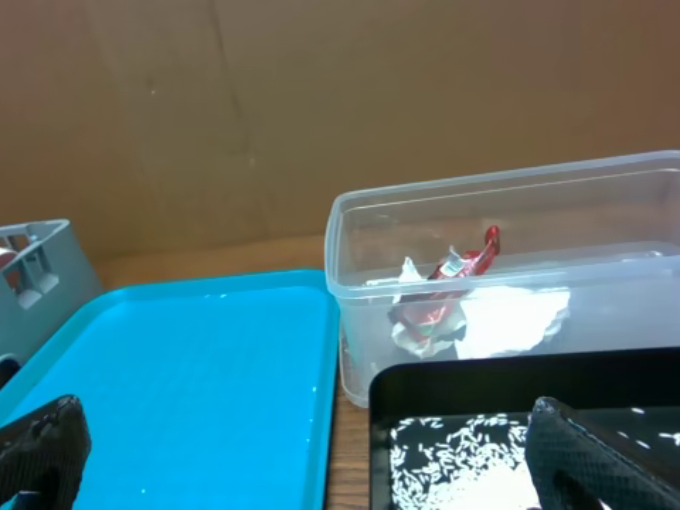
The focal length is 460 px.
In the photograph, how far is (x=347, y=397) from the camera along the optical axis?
1.118ft

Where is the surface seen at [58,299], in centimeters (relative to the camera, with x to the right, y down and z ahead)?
(-30.9, 4.9, 48.0)

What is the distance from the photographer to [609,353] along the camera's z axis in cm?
29.4

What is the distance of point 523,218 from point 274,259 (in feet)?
0.963

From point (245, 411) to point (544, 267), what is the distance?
0.314 m

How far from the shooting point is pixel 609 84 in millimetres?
531

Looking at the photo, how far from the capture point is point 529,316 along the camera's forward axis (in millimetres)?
309

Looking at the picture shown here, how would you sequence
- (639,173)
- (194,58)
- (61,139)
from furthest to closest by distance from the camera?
1. (61,139)
2. (194,58)
3. (639,173)

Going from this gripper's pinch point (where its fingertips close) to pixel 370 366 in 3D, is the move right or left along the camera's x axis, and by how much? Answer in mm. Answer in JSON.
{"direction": "right", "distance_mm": 28}

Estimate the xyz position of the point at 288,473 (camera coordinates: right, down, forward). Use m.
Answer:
(-0.034, 0.141, 0.293)

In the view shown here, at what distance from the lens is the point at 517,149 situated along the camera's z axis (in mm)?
571

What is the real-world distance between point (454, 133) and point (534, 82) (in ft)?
0.330

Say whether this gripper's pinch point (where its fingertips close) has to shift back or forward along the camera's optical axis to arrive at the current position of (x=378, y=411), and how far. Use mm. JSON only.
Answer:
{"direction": "forward", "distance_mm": 215}

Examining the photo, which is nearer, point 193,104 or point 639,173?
point 639,173

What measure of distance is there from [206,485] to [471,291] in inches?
8.27

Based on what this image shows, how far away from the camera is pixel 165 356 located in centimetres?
42.3

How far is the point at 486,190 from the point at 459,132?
0.157 meters

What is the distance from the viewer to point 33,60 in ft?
1.784

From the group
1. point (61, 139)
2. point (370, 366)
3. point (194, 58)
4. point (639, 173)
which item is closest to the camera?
point (370, 366)

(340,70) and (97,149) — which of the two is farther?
(97,149)

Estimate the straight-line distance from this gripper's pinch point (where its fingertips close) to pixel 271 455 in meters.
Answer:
0.239

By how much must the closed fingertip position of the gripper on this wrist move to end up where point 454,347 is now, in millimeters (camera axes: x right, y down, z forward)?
(83, 28, 220)

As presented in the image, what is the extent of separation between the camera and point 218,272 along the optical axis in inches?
22.73

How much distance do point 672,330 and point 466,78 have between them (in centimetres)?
34.0

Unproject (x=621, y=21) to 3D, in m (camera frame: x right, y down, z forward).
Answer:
(0.293, -0.244, 0.500)

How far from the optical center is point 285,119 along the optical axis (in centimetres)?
56.6

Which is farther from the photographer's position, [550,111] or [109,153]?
[109,153]
